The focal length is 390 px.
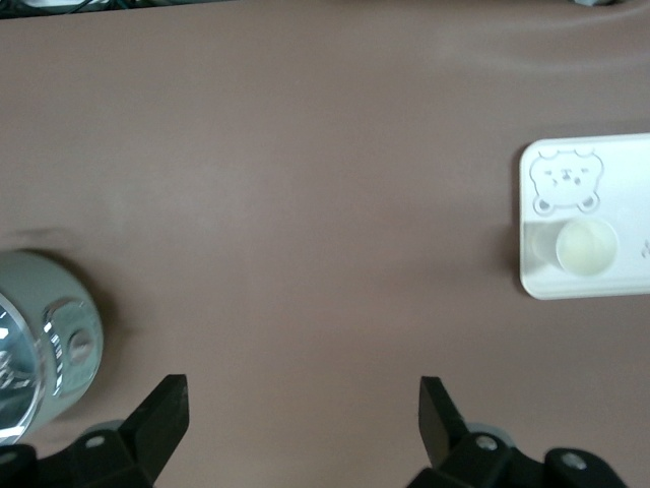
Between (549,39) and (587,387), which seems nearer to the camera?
(549,39)

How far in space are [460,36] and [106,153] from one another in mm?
521

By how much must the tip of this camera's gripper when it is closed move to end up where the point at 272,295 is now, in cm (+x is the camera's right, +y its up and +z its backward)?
(-7.0, -0.6, -41.0)

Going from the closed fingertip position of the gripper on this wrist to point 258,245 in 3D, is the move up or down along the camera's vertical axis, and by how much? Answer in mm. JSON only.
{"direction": "up", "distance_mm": 66}

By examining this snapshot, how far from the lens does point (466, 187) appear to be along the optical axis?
0.56m

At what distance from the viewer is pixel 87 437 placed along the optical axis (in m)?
0.11

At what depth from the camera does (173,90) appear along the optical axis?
54.6 cm

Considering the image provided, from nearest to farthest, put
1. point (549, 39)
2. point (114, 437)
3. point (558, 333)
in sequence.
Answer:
point (114, 437)
point (549, 39)
point (558, 333)

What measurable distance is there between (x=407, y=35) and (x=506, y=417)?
22.52 inches

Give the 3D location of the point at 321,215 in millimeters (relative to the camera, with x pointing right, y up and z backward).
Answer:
(-10, 47, -561)

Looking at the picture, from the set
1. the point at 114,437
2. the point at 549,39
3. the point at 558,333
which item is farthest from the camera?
the point at 558,333

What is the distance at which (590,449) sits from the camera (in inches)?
23.34

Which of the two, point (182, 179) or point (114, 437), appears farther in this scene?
point (182, 179)

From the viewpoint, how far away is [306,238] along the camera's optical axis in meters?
0.56

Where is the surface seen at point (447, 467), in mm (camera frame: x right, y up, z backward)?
(30, -55, -97)

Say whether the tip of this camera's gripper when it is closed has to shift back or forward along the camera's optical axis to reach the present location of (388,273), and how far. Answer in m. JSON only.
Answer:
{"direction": "forward", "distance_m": 0.405}

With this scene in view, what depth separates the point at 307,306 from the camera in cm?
57.5

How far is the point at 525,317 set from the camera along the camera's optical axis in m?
0.57

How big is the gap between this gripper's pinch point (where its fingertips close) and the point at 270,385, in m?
0.45

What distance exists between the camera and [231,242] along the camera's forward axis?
567 millimetres

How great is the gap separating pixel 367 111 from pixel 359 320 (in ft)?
0.98

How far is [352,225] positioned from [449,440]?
0.46 m

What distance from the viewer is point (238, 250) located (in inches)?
22.36

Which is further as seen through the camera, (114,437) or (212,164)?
(212,164)

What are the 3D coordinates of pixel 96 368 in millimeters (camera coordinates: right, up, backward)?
(-327, -170, -552)

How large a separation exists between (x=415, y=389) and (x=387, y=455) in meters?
0.11

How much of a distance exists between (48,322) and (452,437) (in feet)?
1.69
